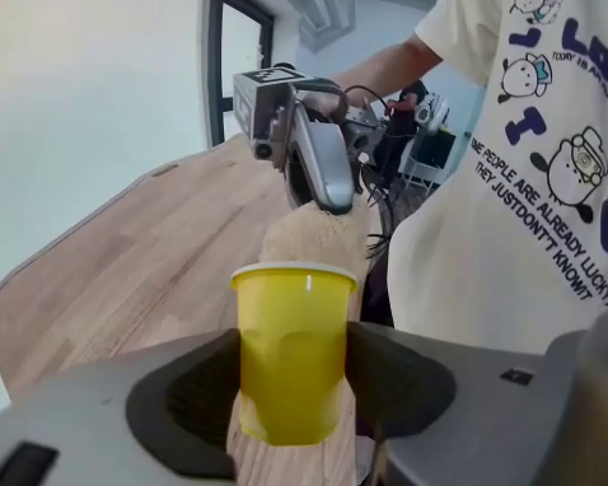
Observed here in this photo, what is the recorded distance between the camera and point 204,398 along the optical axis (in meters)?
0.07

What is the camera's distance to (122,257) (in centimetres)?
27.7

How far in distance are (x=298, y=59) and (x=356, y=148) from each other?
7.345 feet

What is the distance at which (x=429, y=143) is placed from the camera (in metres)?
2.46

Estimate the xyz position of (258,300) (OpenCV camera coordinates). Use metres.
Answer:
(-0.024, 0.031, 0.098)

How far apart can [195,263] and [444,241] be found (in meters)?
0.36

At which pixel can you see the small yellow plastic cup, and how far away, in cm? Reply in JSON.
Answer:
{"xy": [294, 308], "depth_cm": 9.7}

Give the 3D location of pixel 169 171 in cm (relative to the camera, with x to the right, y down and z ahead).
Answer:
(-47.5, -25.1, 56.2)

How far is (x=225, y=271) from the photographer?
0.999 feet

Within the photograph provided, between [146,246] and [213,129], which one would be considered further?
[213,129]

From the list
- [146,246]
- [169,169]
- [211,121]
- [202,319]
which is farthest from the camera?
[211,121]

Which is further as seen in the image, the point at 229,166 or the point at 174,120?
the point at 174,120

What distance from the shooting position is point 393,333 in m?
0.09

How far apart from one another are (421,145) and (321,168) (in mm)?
3325

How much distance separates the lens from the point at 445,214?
0.17 m

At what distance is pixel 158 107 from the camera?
2.296 ft

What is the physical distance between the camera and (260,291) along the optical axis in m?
0.10

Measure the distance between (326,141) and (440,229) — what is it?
0.15 metres
